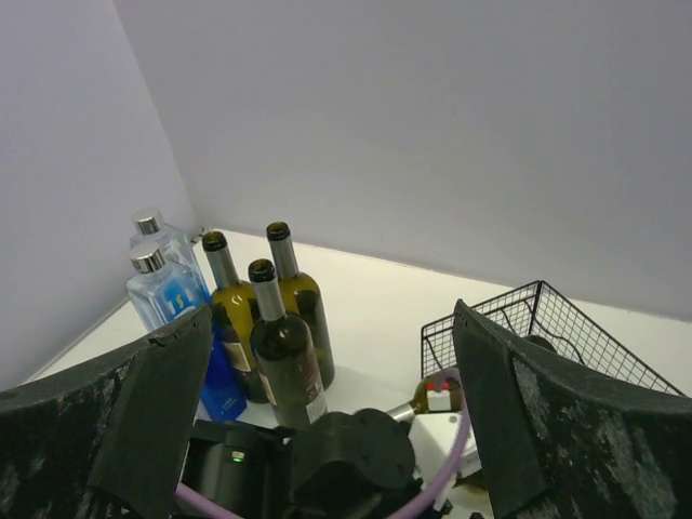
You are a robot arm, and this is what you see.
I want to know how far pixel column 107, row 362 is from the camera. Give it in meters. Digits only. 0.096
is pixel column 142, row 50 nearer to camera compared to pixel column 644, row 457 No
Who's closer to the camera, pixel column 643, row 141 or pixel column 58, row 298? pixel column 643, row 141
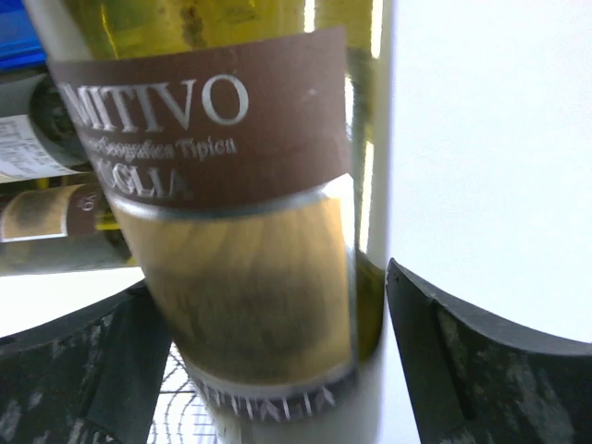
I want to know how far pixel column 55, row 334 is from the camera. Give it in meters. Digits only. 0.080
is pixel column 204, row 67 nearer to camera compared to pixel column 419, row 297 Yes
Who's closer to the camera, pixel column 19, row 412 or pixel column 411, row 305? pixel column 19, row 412
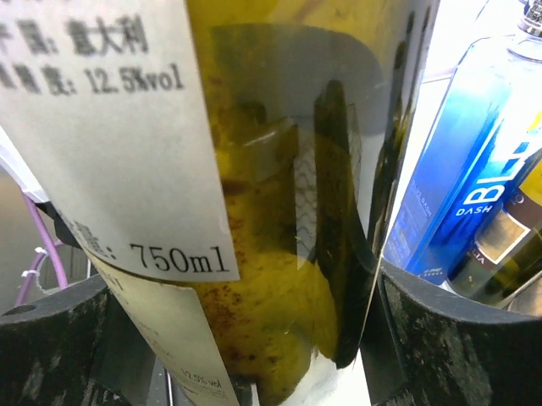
I want to know how far pixel column 472, row 170 is from the camera. Give it in meters. Digits only. 0.243
is pixel column 347, row 280 nearer to camera compared to pixel column 27, row 279 Yes
Who's closer to the camera, pixel column 456, row 195 or pixel column 146, row 321? pixel column 146, row 321
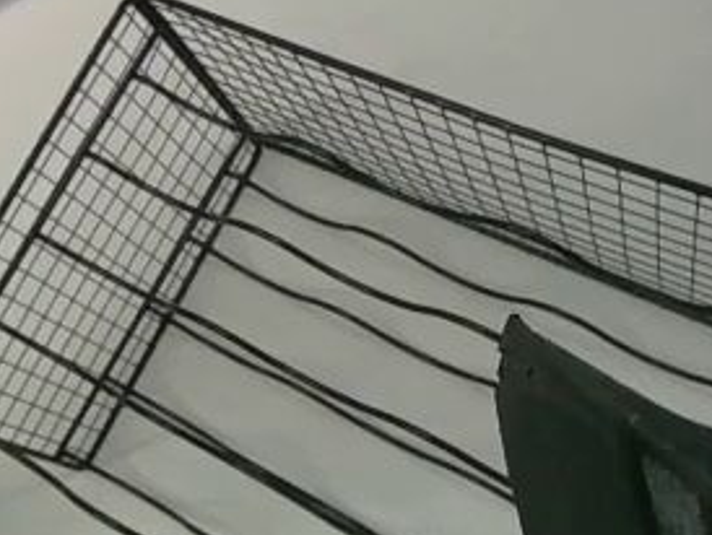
I want to know how far pixel column 518, row 406 is from the camera. Give it in meters. Digits only. 0.142
is pixel column 575, row 497 nearer to camera compared to pixel column 591, row 268 Yes
